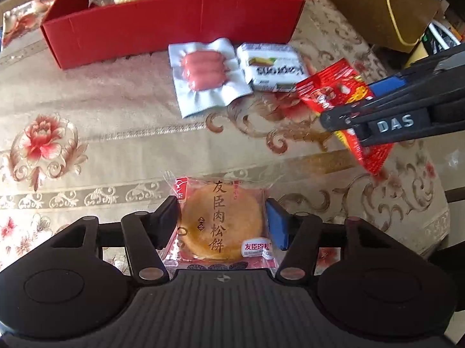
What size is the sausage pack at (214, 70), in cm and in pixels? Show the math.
Physical size ≈ 6.8 cm
Edge pixels: (173, 82), (238, 64)
Size in the image = √((238 - 173)² + (82 - 64)²) = 67 px
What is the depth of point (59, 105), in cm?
20.0
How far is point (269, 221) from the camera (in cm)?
12.8
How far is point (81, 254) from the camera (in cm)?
6.2
